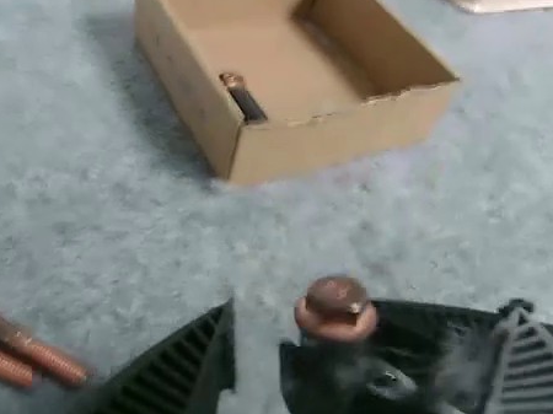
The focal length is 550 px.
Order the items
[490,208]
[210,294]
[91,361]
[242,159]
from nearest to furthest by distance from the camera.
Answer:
[91,361], [210,294], [242,159], [490,208]

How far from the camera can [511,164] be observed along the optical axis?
1.228 feet

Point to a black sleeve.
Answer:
(247, 103)

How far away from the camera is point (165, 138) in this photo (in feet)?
1.072

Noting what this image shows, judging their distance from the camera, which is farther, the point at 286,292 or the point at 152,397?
the point at 286,292

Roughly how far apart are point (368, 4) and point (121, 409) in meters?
0.375

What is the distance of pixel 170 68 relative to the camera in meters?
0.343

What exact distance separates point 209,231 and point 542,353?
0.683 feet

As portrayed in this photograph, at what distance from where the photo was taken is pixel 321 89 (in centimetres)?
40.2

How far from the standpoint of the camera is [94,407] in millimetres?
93

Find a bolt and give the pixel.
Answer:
(336, 306)

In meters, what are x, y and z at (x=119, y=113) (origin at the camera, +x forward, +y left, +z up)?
(0.332, 0.093, 0.056)

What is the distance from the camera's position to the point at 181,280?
0.268 meters

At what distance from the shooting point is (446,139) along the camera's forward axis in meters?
0.378

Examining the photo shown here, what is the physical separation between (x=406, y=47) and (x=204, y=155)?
0.555 ft

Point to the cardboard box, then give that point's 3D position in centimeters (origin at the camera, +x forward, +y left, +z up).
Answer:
(336, 143), at (33.3, -3.6, 3.8)

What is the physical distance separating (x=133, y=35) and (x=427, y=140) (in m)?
0.212

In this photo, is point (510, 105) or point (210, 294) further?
point (510, 105)

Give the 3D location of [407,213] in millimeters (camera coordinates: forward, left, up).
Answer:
(326, -76, -4)

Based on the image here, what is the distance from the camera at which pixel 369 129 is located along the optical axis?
341 mm
